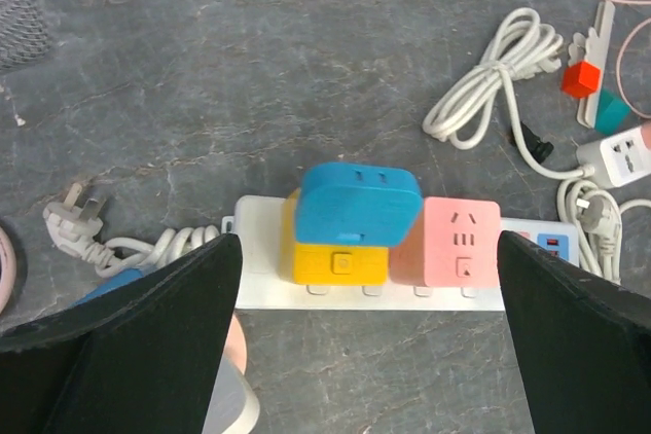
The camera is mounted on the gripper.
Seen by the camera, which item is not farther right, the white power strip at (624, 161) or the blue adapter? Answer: the blue adapter
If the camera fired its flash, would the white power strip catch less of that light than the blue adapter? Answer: yes
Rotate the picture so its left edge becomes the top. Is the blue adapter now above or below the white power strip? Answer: above
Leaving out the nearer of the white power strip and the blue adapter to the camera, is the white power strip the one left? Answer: yes
